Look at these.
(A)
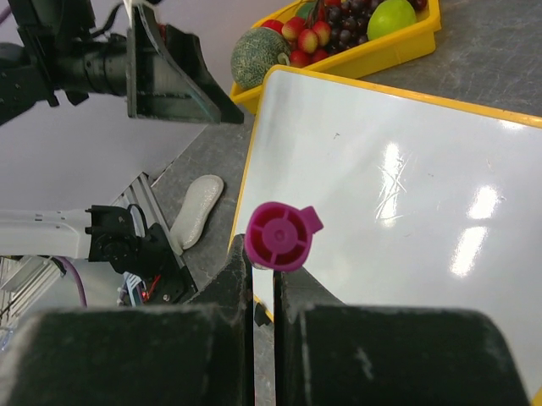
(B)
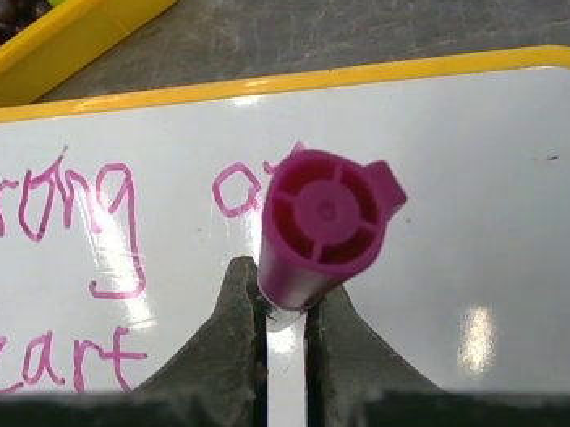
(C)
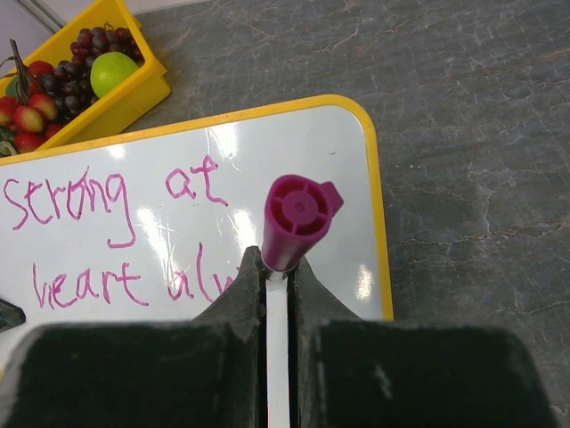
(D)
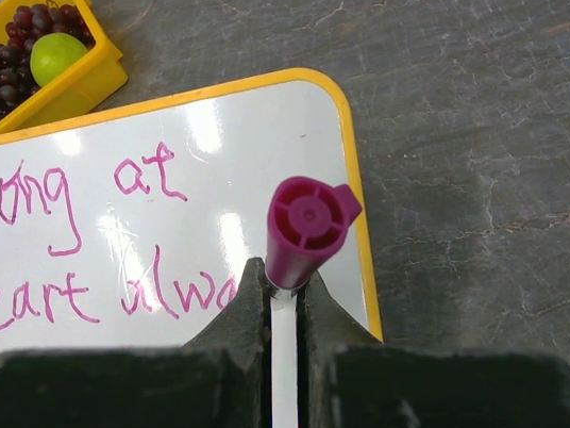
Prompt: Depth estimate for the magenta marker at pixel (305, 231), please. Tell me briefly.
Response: Estimated at 0.066 m.

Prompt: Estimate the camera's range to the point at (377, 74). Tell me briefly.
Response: The point at (377, 74) sits about 0.399 m away.

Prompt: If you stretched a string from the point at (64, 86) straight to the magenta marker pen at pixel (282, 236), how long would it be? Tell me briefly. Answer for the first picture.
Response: It comes to 0.398 m.

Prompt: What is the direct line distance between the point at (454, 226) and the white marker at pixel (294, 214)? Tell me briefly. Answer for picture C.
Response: ~0.282 m

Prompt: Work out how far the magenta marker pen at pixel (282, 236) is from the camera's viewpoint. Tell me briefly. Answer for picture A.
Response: Close to 0.075 m.

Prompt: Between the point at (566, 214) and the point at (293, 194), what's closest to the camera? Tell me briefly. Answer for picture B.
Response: The point at (293, 194) is closer to the camera.

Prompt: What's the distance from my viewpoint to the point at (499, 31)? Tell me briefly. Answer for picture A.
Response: Estimated at 0.447 m.

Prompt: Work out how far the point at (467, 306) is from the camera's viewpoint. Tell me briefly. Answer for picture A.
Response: About 0.216 m from the camera.

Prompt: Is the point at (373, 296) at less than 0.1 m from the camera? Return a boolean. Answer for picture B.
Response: false

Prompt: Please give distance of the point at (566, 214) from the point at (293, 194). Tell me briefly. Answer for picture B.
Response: Approximately 0.139 m.

